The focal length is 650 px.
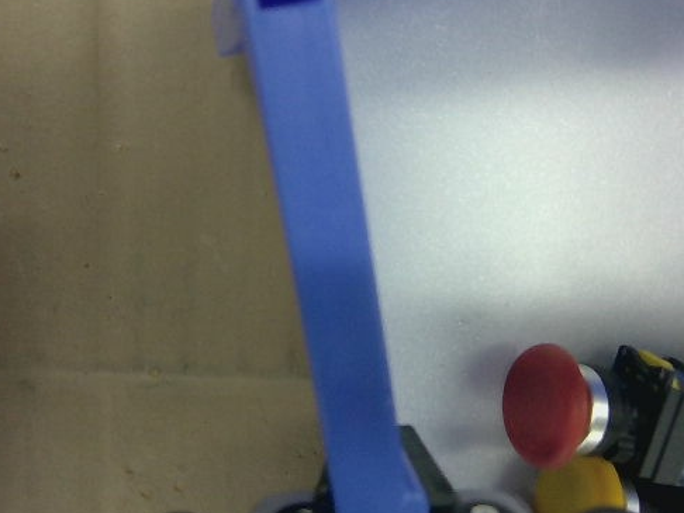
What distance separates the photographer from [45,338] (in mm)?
251

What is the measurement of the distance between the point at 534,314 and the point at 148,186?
0.535 ft

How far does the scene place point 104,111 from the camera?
232 mm

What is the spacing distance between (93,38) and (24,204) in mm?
66

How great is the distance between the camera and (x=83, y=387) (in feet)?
0.846

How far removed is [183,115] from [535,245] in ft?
0.483

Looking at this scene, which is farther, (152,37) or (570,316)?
(570,316)

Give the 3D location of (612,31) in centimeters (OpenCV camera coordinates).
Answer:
(10.4, -8.6, 24.8)

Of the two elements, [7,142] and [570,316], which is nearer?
[7,142]

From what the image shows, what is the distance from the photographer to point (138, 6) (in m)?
0.224

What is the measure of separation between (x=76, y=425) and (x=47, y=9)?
6.27 inches

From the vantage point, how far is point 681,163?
0.264 meters

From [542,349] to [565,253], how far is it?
1.58 inches

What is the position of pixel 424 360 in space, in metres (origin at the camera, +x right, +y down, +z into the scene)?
(0.034, 0.043, 0.271)

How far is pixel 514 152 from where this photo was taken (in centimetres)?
25.5

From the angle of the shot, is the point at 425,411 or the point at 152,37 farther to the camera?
the point at 425,411

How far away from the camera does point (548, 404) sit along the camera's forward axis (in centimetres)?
25.2

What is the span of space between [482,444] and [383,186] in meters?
0.122

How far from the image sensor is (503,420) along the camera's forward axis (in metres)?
0.283

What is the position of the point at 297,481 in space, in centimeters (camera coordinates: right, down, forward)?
(-1.9, 9.5, 27.9)

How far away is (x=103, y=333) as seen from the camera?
0.253 metres
